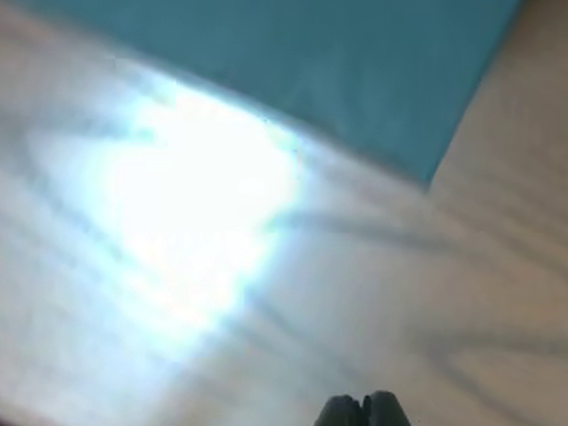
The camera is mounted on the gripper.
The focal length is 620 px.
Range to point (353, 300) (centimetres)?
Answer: 25.0 cm or so.
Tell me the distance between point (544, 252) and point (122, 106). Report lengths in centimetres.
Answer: That's roughly 16.9 cm.
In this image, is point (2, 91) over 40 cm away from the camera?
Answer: Nope.
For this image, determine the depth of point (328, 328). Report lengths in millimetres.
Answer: About 259 mm from the camera.
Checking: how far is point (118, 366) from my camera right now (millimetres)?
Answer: 299 mm, roughly.
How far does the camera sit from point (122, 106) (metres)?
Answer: I'd say 0.243 m.
